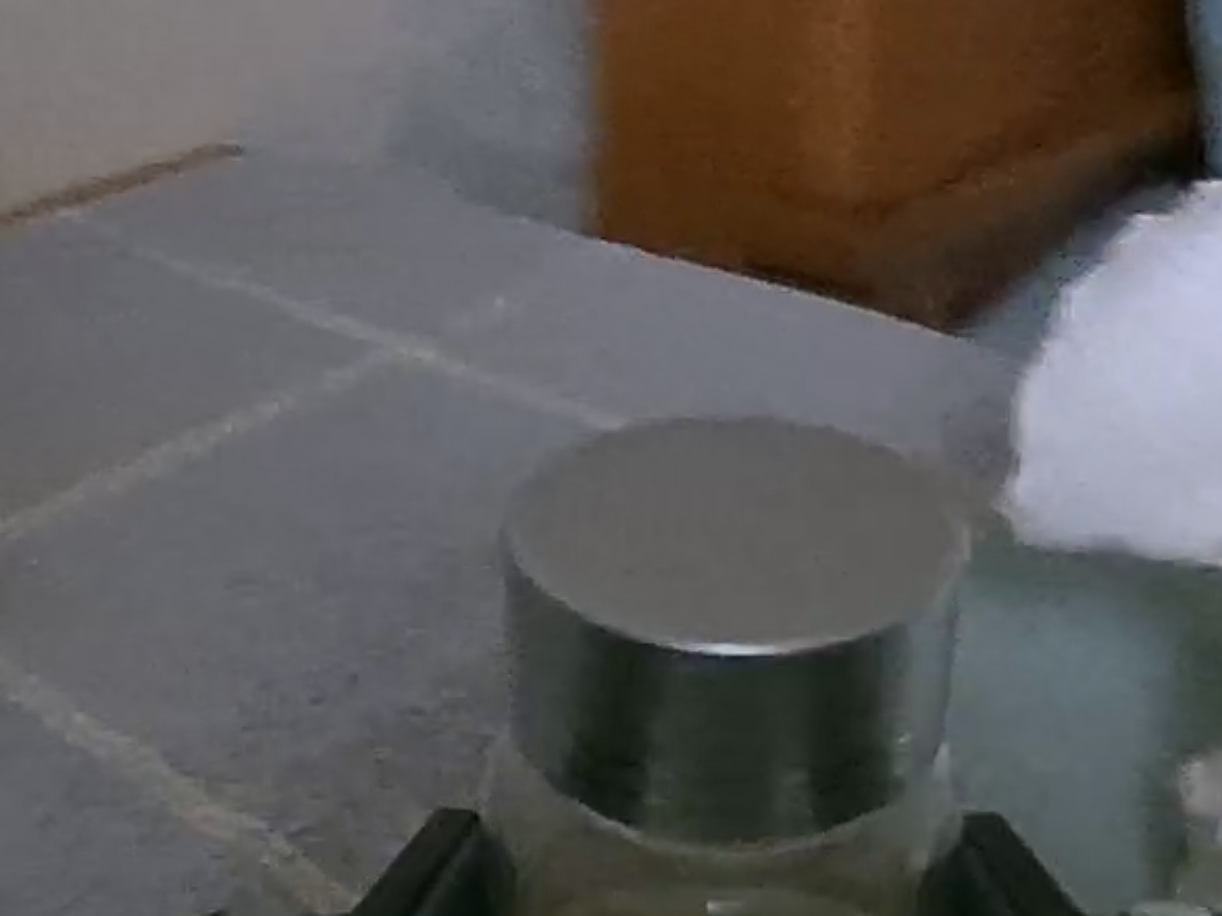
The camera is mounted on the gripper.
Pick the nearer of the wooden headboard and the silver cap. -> silver cap
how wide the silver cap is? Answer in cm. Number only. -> 3.4
